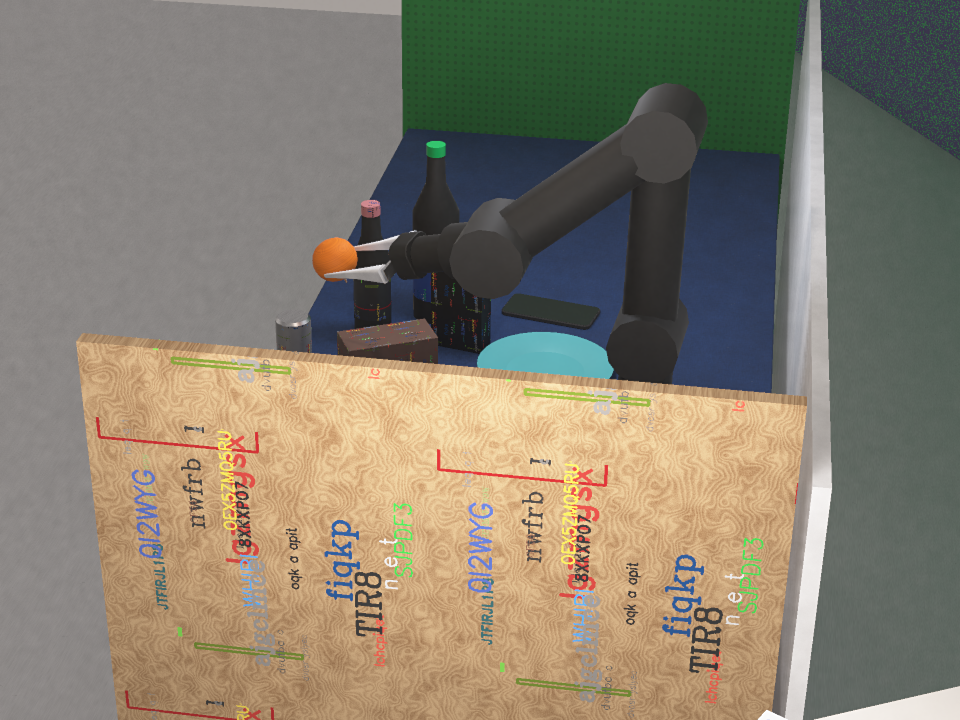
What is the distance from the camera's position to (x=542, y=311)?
2.95 metres

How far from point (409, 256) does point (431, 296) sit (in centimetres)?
37.8

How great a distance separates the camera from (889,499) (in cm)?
412.3

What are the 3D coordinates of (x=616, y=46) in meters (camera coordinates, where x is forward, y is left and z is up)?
(3.541, -0.272, 0.624)

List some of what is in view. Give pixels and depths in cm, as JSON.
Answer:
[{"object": "bottle", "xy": [370, 293], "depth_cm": 282.3}, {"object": "plate", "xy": [547, 355], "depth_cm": 282.7}]

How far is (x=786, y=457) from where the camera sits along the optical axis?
6.114 feet

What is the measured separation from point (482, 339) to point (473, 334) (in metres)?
0.02

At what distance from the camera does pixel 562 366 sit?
279.6cm

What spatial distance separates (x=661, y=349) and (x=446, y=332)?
50.3cm

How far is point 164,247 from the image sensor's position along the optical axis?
17.319 ft

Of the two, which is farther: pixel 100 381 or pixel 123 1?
pixel 123 1

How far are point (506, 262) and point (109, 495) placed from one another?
615mm

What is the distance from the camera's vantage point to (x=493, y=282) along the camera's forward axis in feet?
7.70

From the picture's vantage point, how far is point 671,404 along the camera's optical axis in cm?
185.5

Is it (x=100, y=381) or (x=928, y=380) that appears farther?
(x=928, y=380)

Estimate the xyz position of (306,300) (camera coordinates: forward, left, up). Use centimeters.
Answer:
(498.4, 48.6, 16.7)

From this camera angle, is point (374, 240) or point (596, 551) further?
point (374, 240)

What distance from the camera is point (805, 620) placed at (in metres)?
1.96
